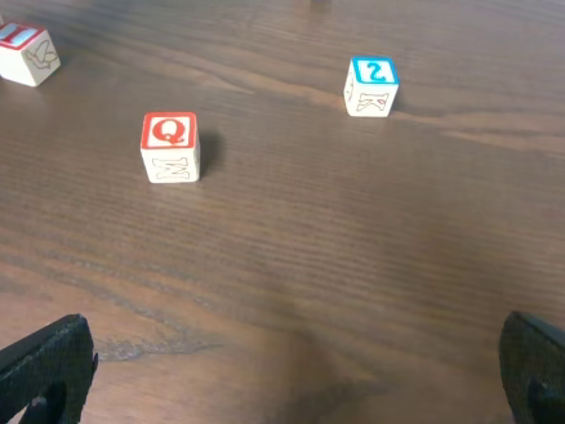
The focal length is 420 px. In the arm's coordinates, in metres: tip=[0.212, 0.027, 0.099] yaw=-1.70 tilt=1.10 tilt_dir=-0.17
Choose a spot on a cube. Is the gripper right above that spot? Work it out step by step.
Cube: pixel (19, 48)
Where the gripper would land: below the picture
Error right in the picture ≈ -0.177 m
Error up in the picture ≈ 0.214 m
Picture right, in the arm's axes = (cos(yaw), sin(yaw)) = (cos(-1.70), sin(-1.70)) = (-0.129, -0.992)
Picture up, in the arm's axes = (-sin(yaw), cos(yaw)) = (0.992, -0.129)
Move = error right × picture right + error up × picture up = -0.177 × (-0.129, -0.992) + 0.214 × (0.992, -0.129) = (0.235, 0.148) m
Goal = tip + move = (0.212, 0.027) + (0.235, 0.148) = (0.447, 0.175) m
Length of the move = √(0.235² + 0.148²) = 0.278 m
Lined up (within 0.02 m)? 0.278 ≥ 0.02, so no
